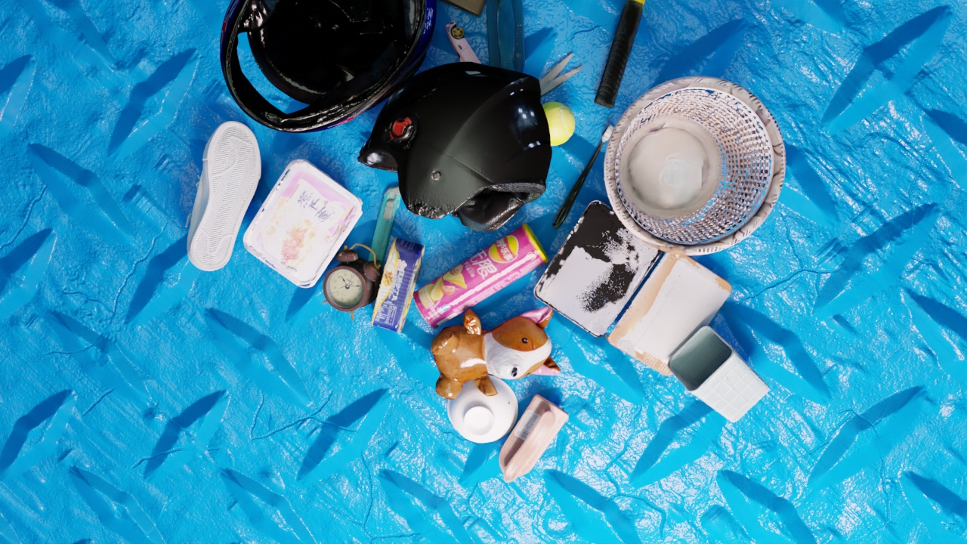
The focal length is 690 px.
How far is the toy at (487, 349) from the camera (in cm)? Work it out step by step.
Edge pixels: (430, 349), (551, 349)
True size across the line of sight ≈ 18.8 cm
Apparent size = 551 - 430 = 121 px
Distance from the camera = focal length · true size / apparent size = 690 · 18.8 / 121 = 107.2 cm
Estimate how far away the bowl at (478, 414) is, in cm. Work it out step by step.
Edge pixels: (446, 409), (518, 409)
True size across the line of sight ≈ 11.6 cm
Apparent size = 518 - 446 = 72 px
Distance from the camera = focal length · true size / apparent size = 690 · 11.6 / 72 = 111.2 cm
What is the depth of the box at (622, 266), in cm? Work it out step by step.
Edge pixels: (569, 234), (708, 324)
True size across the line of sight ≈ 25.4 cm
Apparent size = √((708 - 569)² + (324 - 234)²) = 166 px
Distance from the camera = focal length · true size / apparent size = 690 · 25.4 / 166 = 105.6 cm
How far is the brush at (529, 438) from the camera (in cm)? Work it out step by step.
Edge pixels: (556, 405), (503, 479)
True size across the line of sight ≈ 14.7 cm
Apparent size = √((556 - 503)² + (479 - 405)²) = 91 px
Distance from the camera = focal length · true size / apparent size = 690 · 14.7 / 91 = 111.5 cm
